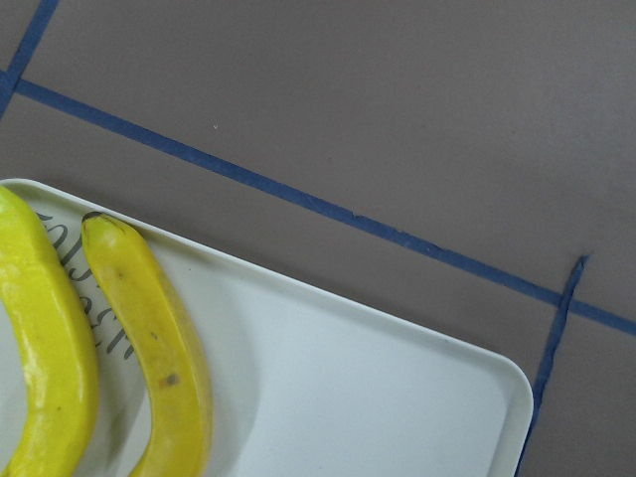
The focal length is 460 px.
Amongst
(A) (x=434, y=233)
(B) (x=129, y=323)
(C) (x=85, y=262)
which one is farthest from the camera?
(A) (x=434, y=233)

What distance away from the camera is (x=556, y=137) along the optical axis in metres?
0.338

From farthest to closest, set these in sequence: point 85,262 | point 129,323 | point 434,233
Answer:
point 434,233 > point 85,262 > point 129,323

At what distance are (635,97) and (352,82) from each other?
0.721 ft

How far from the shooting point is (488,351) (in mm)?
312

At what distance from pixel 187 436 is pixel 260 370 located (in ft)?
0.193

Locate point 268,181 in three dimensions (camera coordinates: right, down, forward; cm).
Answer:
(-3.3, -4.0, 30.7)

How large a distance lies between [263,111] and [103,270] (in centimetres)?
14.3

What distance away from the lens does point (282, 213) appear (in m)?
0.307

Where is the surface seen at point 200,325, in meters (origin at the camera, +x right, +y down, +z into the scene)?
(-0.075, 0.053, 0.293)

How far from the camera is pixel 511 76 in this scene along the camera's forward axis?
33.7 cm

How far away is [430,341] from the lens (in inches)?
12.18

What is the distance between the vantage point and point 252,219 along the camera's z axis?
0.998 feet

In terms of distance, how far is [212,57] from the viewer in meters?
0.308

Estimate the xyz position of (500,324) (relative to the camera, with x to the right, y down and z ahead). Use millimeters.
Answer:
(126, 58, 321)

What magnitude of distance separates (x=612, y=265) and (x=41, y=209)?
39.1 centimetres

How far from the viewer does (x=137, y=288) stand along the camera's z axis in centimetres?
25.8

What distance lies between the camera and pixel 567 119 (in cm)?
34.0

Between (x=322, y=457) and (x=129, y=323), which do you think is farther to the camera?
(x=322, y=457)

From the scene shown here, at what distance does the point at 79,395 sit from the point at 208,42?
0.231 m

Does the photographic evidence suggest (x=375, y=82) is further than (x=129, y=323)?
Yes

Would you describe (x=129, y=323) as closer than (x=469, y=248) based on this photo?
Yes

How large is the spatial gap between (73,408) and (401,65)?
0.299 meters
